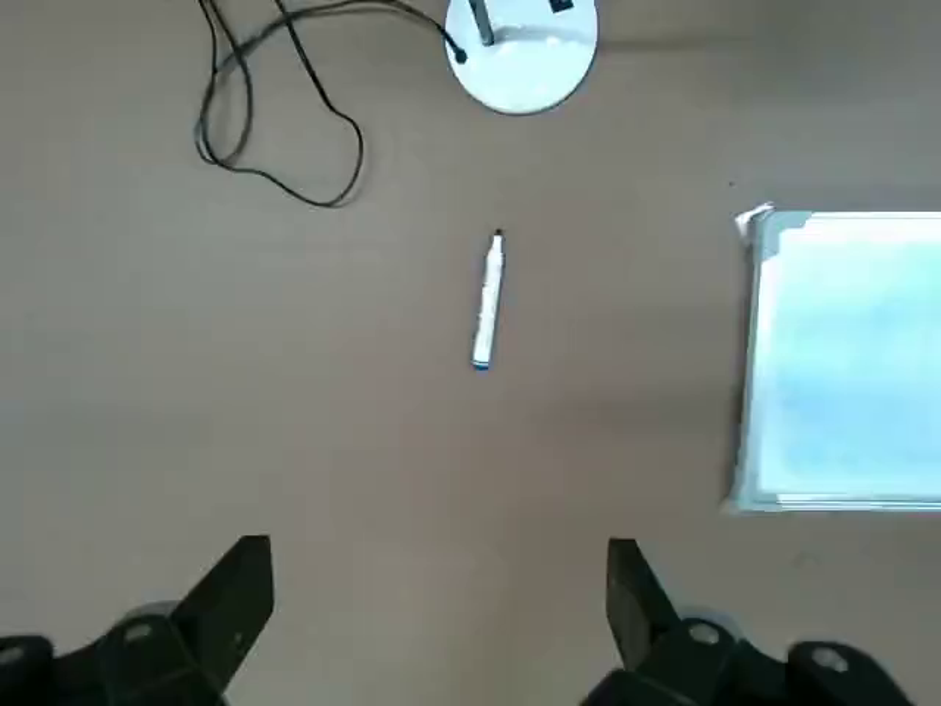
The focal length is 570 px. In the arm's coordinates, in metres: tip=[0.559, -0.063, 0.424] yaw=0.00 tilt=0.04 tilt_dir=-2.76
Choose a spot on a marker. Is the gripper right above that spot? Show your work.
Marker: pixel (485, 302)
Spot straight below the gripper: (487, 353)
Gap right in the picture: about -0.001 m
Gap up in the picture: about 0.050 m
Picture right, in the arm's axes = (cos(yaw), sin(yaw)) = (cos(0.00), sin(0.00)) = (1.000, 0.000)
Picture up, in the arm's axes = (-sin(yaw), cos(yaw)) = (0.000, 1.000)
Move = gap right * picture right + gap up * picture up = -0.001 * (1.000, 0.000) + 0.050 * (0.000, 1.000) = (-0.001, 0.050) m
Goal = tip + move = (0.559, -0.063) + (-0.001, 0.050) = (0.558, -0.013) m
Length of the move = sqrt((-0.001)^2 + 0.050^2) = 0.050 m
Lined up (within 0.02 m)? 0.050 >= 0.02, so no
